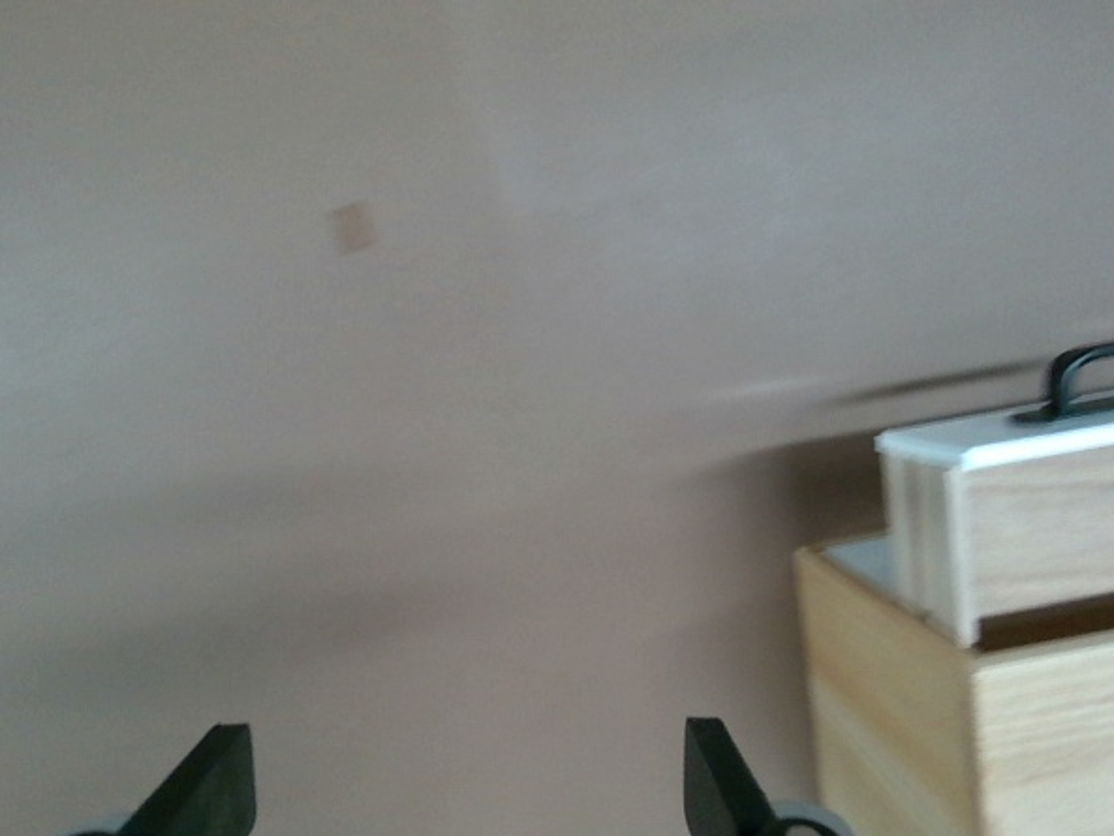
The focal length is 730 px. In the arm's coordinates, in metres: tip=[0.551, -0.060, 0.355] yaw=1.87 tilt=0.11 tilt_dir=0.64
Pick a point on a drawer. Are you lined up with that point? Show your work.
Drawer: at (1021, 515)
Where the gripper would land: (485, 452)
Error right in the picture ≈ 0.302 m
Error up in the picture ≈ -0.023 m
Picture right, in the arm's axes = (cos(yaw), sin(yaw)) = (cos(1.87), sin(1.87)) = (-0.295, 0.956)
Picture up, in the arm's axes = (-sin(yaw), cos(yaw)) = (-0.956, -0.295)
Move = error right · picture right + error up · picture up = 0.302 · (-0.295, 0.956) + (-0.023) · (-0.956, -0.295) = (-0.067, 0.295) m
Target = tip + move = (0.551, -0.060) + (-0.067, 0.295) = (0.484, 0.235) m
Length of the move = √((-0.067)² + 0.295²) = 0.303 m
Lined up (within 0.02 m)? 0.303 ≥ 0.02, so no
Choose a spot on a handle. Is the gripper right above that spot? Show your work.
Handle: at (1066, 380)
Where the gripper would land: (485, 452)
Error right in the picture ≈ 0.308 m
Error up in the picture ≈ 0.054 m
Picture right, in the arm's axes = (cos(yaw), sin(yaw)) = (cos(1.87), sin(1.87)) = (-0.295, 0.956)
Picture up, in the arm's axes = (-sin(yaw), cos(yaw)) = (-0.956, -0.295)
Move = error right · picture right + error up · picture up = 0.308 · (-0.295, 0.956) + 0.054 · (-0.956, -0.295) = (-0.142, 0.279) m
Target = tip + move = (0.551, -0.060) + (-0.142, 0.279) = (0.409, 0.219) m
Length of the move = √((-0.142)² + 0.279²) = 0.313 m
Lined up (within 0.02 m)? 0.313 ≥ 0.02, so no
